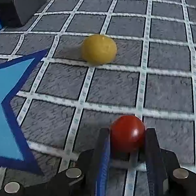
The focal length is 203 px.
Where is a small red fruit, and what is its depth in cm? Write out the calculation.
Position in the image: (127, 132)
Edges: (127, 115), (127, 152)
Apparent size = 152 - 115 = 37 px
Real size ≈ 2.2 cm
Depth = focal length * real size / apparent size = 203 * 2.2 / 37 = 12.1 cm
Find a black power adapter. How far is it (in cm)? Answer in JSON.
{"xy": [21, 1], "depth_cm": 19.1}
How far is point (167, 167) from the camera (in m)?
0.086
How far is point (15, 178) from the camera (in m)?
0.107
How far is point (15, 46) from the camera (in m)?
0.184
